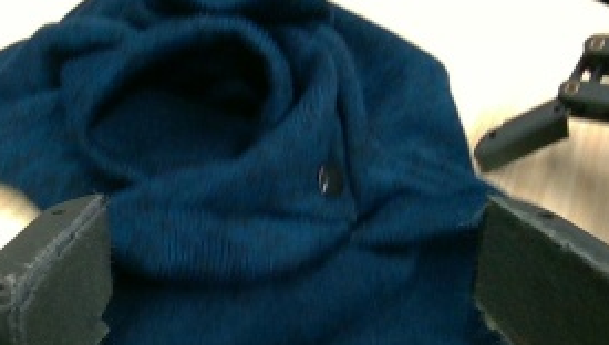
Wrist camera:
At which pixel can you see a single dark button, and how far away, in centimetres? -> (328, 180), 19 cm
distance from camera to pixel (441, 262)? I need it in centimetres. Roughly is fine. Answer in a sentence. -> Pixel (441, 262) sits about 19 cm away.
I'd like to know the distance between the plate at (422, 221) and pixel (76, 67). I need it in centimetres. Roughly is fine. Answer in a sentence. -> The camera can't see the plate from here.
